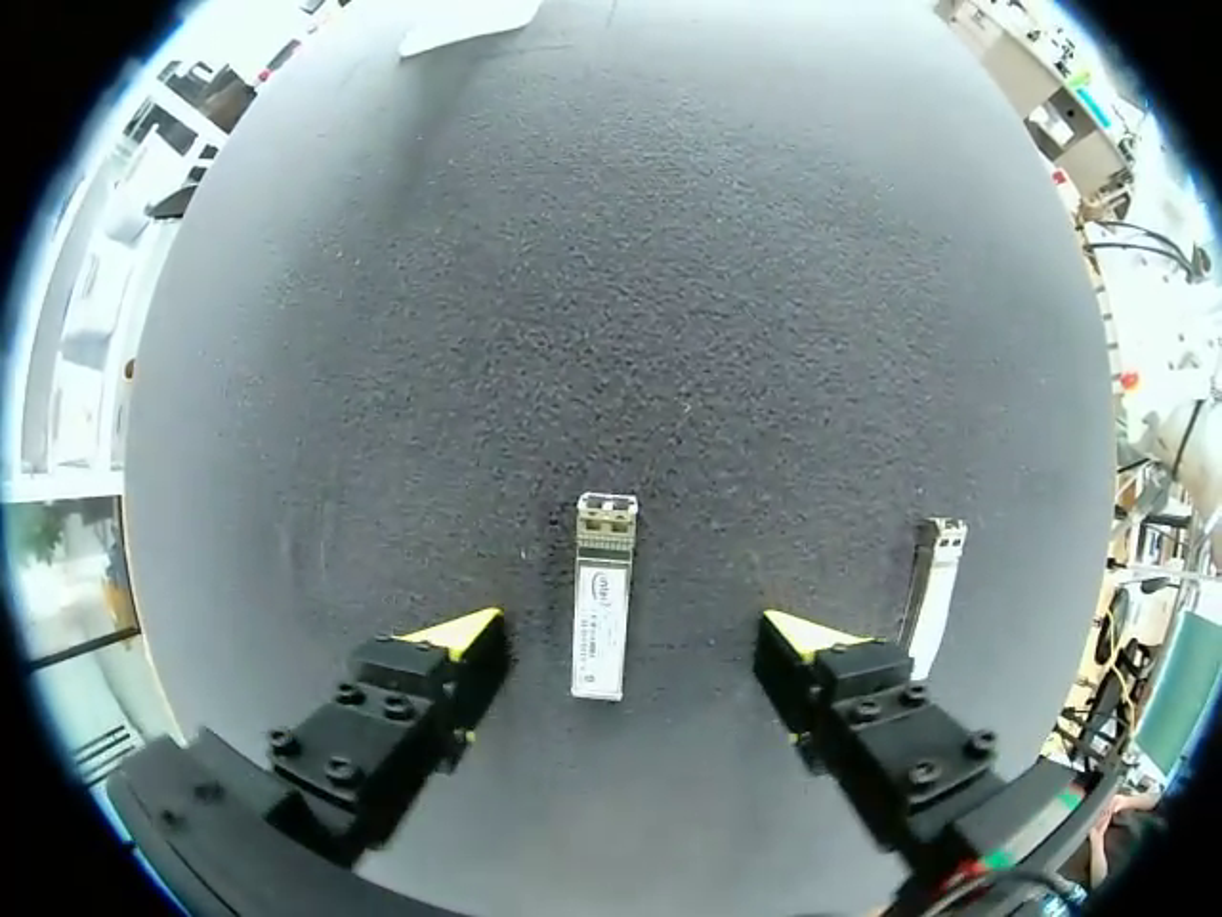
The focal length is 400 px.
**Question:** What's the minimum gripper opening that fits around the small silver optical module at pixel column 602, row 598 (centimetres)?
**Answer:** Something like 1.4 cm.

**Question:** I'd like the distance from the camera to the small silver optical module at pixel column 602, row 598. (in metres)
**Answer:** The camera is 0.094 m from the small silver optical module at pixel column 602, row 598.

